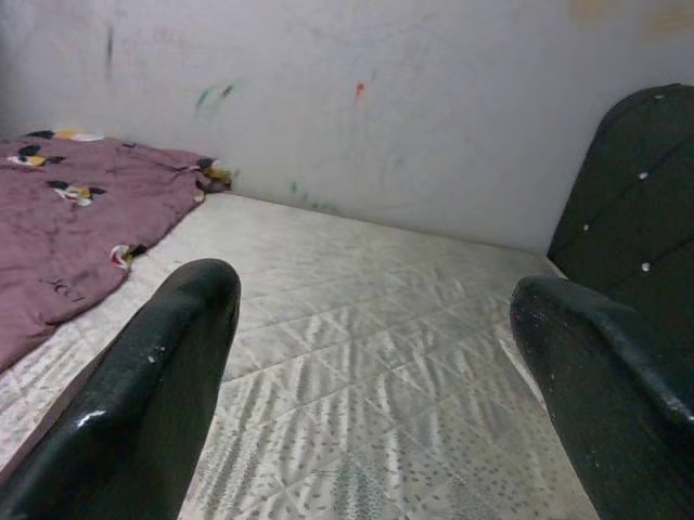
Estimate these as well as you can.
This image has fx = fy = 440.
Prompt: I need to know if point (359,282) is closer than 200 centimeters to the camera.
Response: Yes

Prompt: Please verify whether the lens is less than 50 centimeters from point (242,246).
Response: No

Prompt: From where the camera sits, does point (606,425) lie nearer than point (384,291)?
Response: Yes

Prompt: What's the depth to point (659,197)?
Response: 98.2 centimeters

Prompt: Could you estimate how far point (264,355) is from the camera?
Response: 70.8 centimeters

